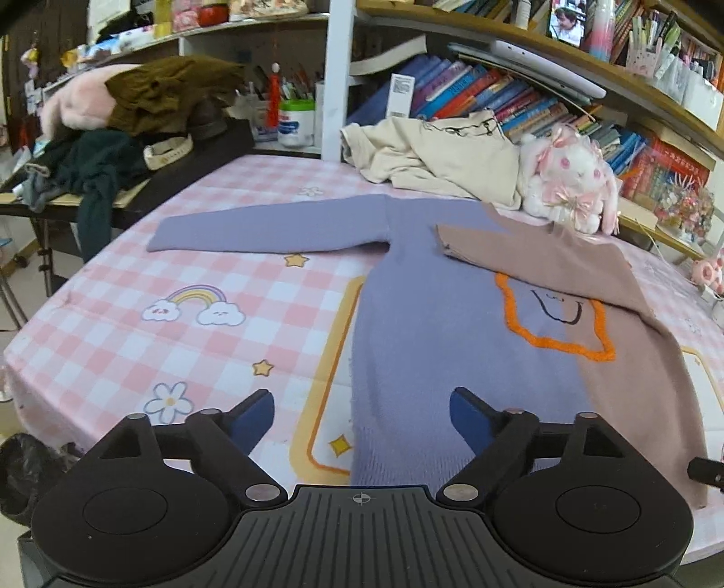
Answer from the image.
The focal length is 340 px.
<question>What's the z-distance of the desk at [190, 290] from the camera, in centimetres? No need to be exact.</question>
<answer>30</answer>
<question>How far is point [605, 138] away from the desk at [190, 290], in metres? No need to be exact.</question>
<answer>0.78</answer>
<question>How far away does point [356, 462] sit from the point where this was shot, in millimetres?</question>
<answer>194</answer>
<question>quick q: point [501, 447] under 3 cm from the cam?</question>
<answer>no</answer>
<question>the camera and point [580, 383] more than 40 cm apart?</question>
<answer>no</answer>
